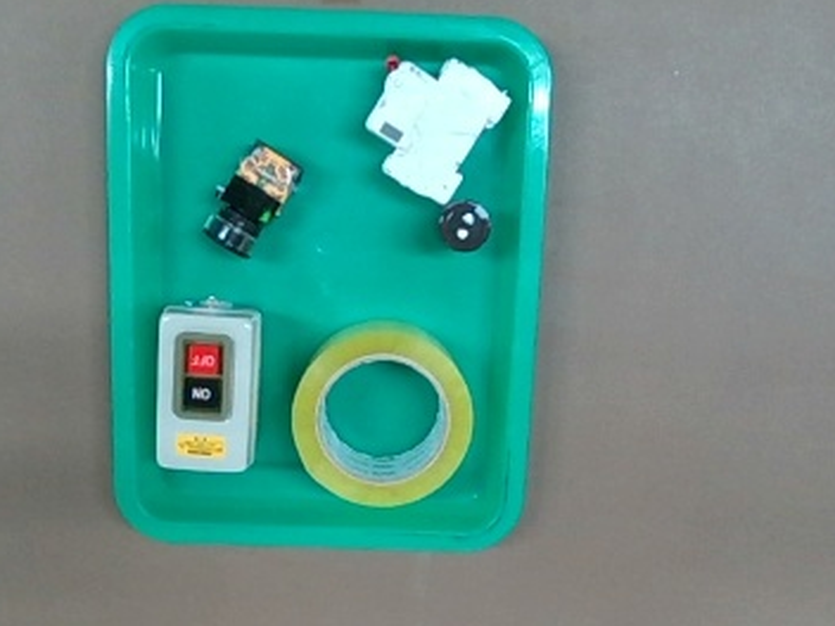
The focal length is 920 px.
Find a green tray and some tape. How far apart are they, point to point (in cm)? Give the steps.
Green tray: pixel (207, 79), depth ≈ 56.3 cm
Tape: pixel (375, 482), depth ≈ 57.2 cm
Gap across the image ≈ 26.9 cm
Depth gap = 57.2 - 56.3 = 0.9 cm
Total distance = sqrt(gap across the image^2 + depth gap^2) = sqrt(26.9^2 + 0.9^2) = 26.9 cm
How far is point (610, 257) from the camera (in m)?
0.59
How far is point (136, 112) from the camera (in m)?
0.55
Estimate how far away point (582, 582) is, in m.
0.64
